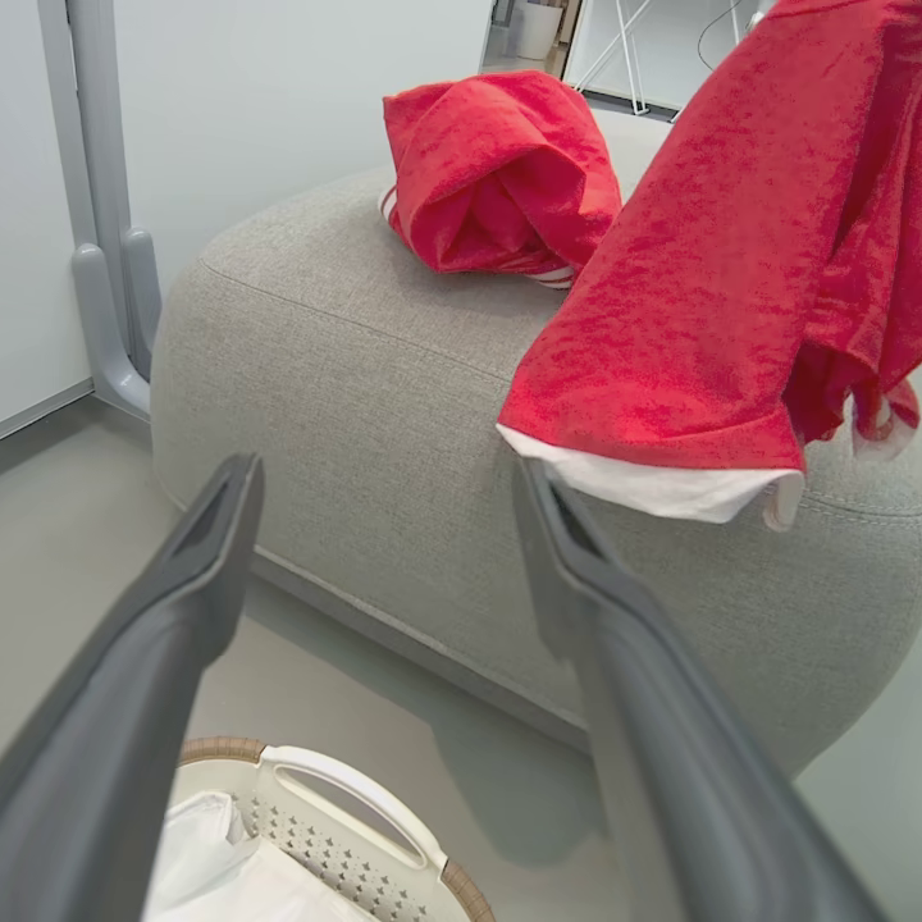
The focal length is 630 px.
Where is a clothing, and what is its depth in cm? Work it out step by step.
Pixel: (502, 200)
Opposite edges: (397, 174), (616, 183)
Size in the image = sqrt((616 - 397)^2 + (183 - 174)^2) = 219 px
Actual size: about 12.6 cm
Distance = focal length * actual size / size in the image = 630 * 12.6 / 219 = 36.2 cm
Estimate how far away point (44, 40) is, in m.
0.507
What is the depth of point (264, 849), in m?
0.367
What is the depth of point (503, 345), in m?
0.372
